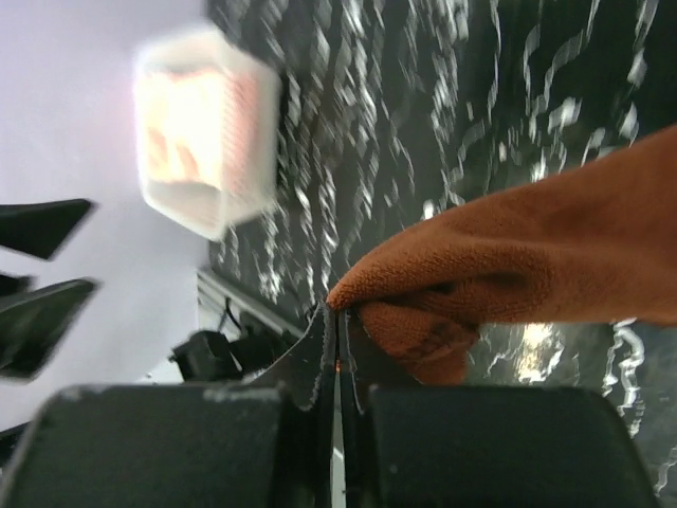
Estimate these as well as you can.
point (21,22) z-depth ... 61.0 centimeters
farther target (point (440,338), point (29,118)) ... Point (29,118)
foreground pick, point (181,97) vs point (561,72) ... Point (561,72)
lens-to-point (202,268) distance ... 88.1 centimeters
